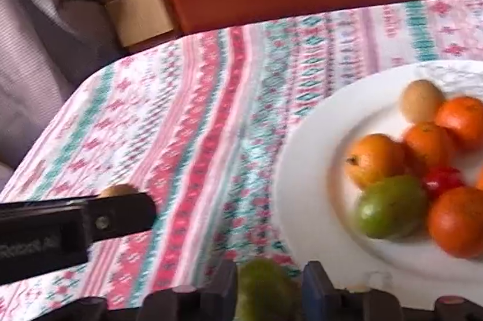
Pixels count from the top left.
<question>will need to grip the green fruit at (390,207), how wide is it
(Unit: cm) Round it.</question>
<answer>3</answer>
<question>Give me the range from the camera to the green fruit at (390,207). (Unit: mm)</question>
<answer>189</answer>
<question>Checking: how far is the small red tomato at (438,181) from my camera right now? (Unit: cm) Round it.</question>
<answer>19</answer>
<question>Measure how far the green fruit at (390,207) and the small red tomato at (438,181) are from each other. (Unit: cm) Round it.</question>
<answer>3</answer>
